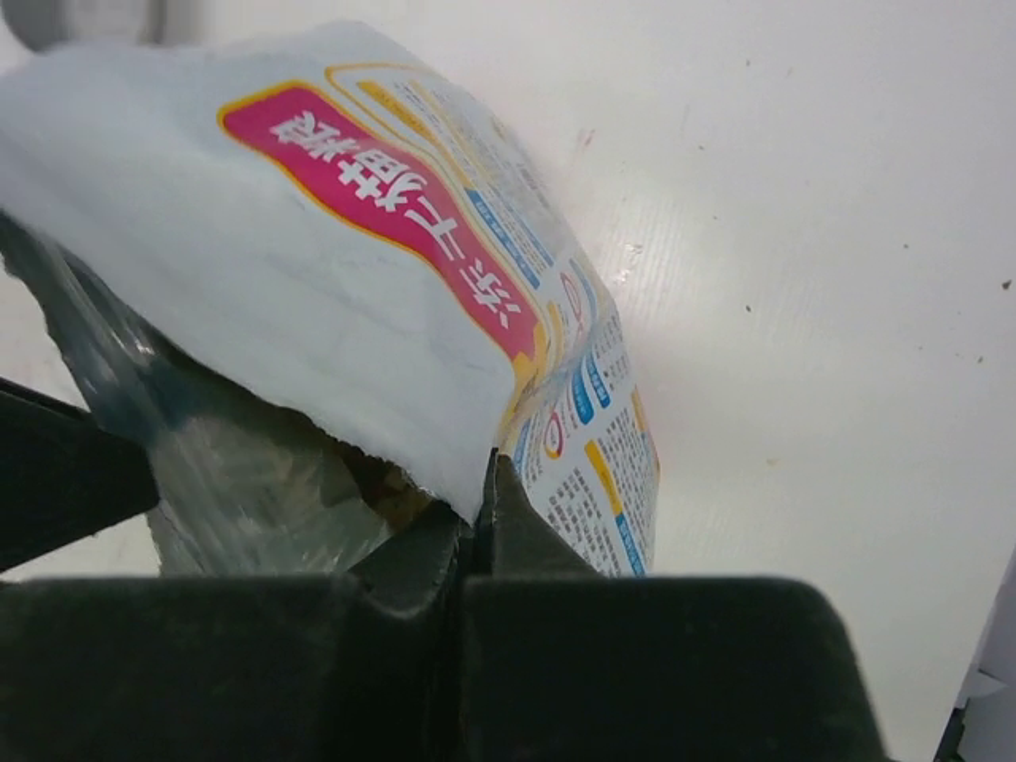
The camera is 16.5 inches above the table.
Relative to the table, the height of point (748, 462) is 0.0 inches.
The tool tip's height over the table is 10.8 inches.
